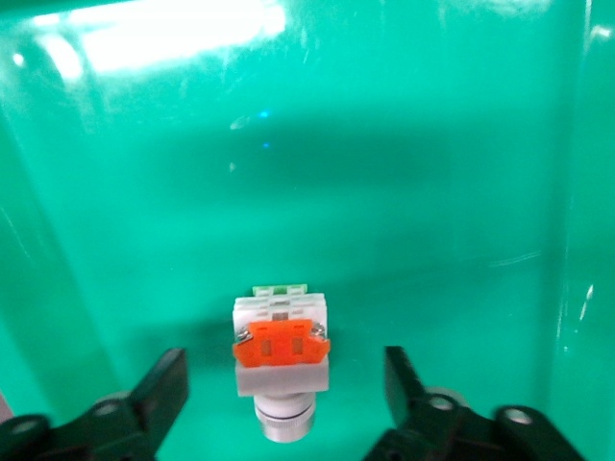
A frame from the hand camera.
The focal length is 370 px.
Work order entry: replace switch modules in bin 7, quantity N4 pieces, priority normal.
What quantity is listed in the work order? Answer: N4 pieces
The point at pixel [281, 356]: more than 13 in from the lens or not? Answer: no
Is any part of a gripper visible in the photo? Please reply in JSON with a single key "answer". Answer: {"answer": "yes"}
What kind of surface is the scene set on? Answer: It is set on a smooth, shiny green surface that looks like the inside of a plastic bin.
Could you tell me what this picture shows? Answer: A small white component with an orange piece and a rounded end sits in a shiny green container, between two black gripper fingers.
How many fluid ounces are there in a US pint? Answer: There are 16 US fluid ounces in one US pint.
